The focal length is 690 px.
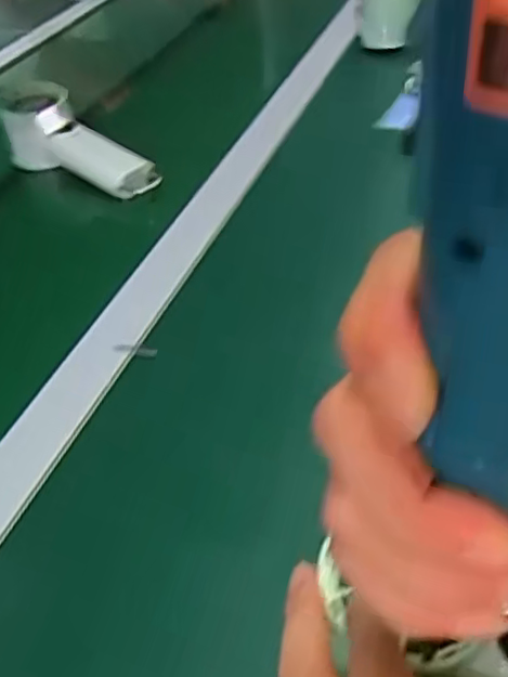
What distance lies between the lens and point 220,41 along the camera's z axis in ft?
6.068

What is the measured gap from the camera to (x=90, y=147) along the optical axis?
2.009 ft

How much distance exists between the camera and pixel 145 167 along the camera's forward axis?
594 mm

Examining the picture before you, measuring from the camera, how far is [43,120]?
0.609m

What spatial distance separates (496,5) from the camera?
8.6cm
